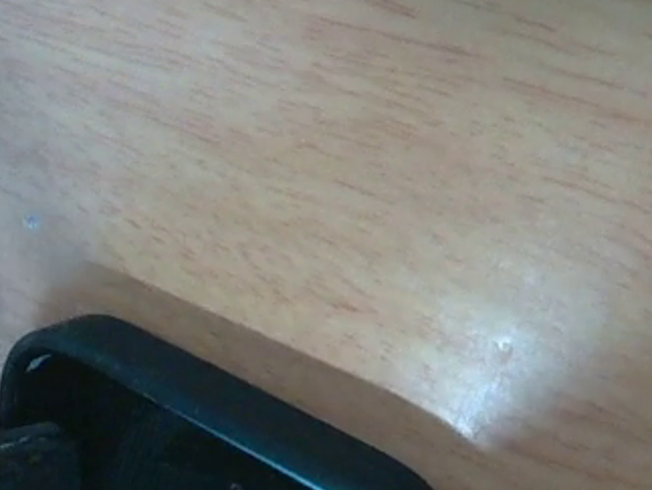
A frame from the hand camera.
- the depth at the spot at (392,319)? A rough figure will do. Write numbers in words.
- ten centimetres
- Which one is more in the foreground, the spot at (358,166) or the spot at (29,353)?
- the spot at (358,166)
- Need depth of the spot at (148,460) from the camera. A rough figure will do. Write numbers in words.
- eleven centimetres
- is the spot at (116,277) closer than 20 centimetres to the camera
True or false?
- true
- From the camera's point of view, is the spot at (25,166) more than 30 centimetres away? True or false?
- false
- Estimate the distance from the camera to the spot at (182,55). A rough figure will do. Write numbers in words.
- eleven centimetres
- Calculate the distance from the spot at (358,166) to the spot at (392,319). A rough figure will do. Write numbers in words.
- two centimetres
